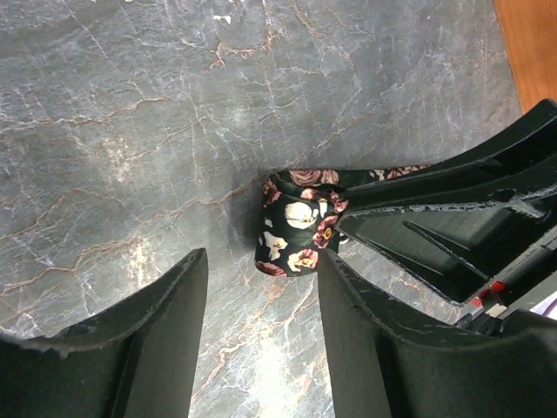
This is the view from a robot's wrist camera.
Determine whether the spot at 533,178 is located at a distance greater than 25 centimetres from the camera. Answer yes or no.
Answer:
no
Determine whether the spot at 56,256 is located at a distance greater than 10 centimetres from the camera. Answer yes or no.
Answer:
yes
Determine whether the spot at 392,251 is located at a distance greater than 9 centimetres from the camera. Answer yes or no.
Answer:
yes
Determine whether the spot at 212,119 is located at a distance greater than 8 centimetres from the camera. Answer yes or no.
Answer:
yes
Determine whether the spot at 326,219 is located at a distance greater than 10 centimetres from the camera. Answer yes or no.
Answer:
yes
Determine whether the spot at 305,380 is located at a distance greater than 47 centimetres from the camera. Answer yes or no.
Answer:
no
